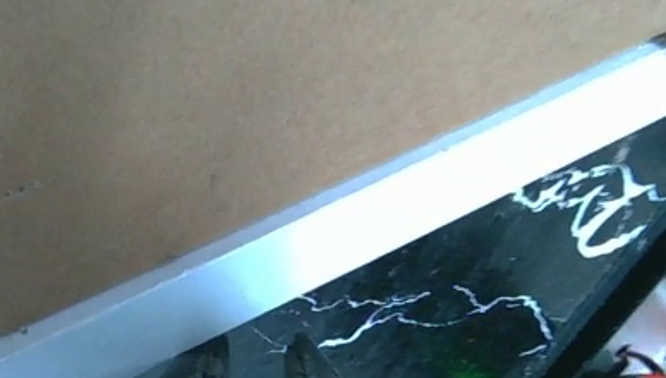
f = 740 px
Find the real distance, not the image one, between pixel (536,334) and pixel (258,371). Give it in cm.
10.4
Which one is deeper in the image, pixel (536,334) or pixel (400,67)?
pixel (536,334)
If I'm looking through this camera, how far away is pixel (565,119) (cm)?
14.5
Work out which of pixel (400,155) and pixel (0,31) is closer to the camera.
pixel (0,31)
Pixel (258,371) — depth (cm)?
17.6
